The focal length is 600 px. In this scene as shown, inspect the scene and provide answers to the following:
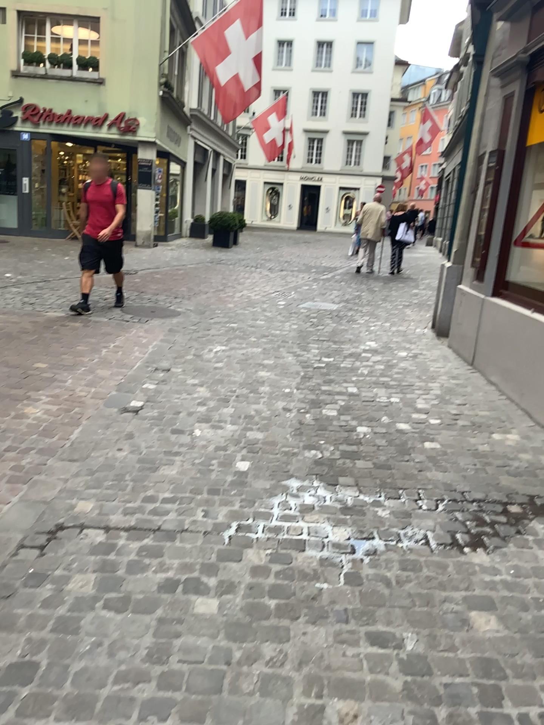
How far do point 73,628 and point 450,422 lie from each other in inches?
112

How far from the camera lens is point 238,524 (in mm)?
2572

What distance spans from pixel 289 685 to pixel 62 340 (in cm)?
381

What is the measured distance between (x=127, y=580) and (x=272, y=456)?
1.28m

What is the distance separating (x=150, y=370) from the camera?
4582 mm

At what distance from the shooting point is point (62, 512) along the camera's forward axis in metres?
2.60

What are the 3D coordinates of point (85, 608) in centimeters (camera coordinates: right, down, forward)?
(-62, 85, 200)

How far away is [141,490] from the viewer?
2.84 metres

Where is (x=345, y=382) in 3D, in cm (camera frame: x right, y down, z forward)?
(57, 21, 462)

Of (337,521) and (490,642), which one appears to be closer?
(490,642)

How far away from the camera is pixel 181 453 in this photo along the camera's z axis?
3.28 metres

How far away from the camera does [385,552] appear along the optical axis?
243 centimetres

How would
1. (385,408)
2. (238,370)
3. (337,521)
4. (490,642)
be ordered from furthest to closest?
(238,370) > (385,408) > (337,521) > (490,642)

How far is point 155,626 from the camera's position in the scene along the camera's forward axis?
1.94m

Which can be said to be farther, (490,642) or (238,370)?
(238,370)

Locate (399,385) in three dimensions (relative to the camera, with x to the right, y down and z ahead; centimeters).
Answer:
(99, 24, 465)

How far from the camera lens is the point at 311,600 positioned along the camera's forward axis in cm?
210

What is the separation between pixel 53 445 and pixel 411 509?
1921mm

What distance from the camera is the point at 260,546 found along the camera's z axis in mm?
2410

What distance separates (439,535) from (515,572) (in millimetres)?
357

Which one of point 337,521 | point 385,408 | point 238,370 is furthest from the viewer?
point 238,370

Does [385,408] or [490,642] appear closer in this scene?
[490,642]

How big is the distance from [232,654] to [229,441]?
168cm
